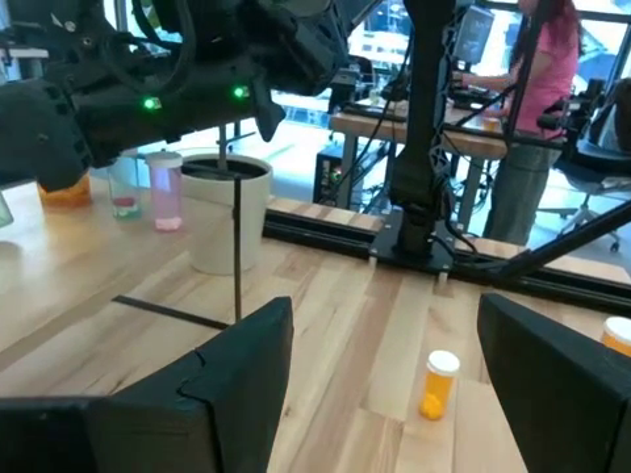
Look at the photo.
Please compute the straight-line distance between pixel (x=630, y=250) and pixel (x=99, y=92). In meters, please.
3.466m
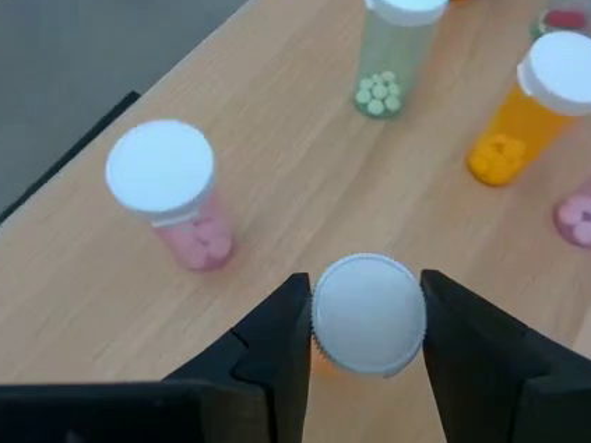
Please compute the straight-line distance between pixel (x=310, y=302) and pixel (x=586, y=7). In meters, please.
0.191m
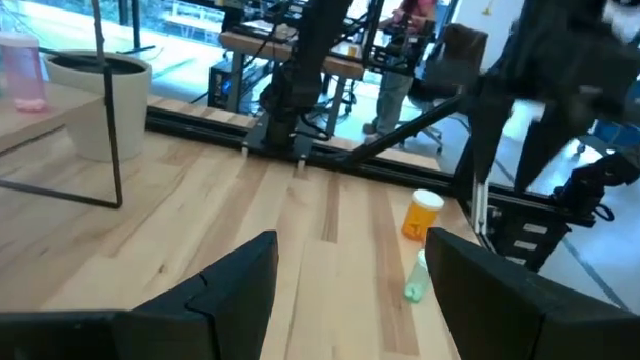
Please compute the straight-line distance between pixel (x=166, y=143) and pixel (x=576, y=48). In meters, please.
0.597m
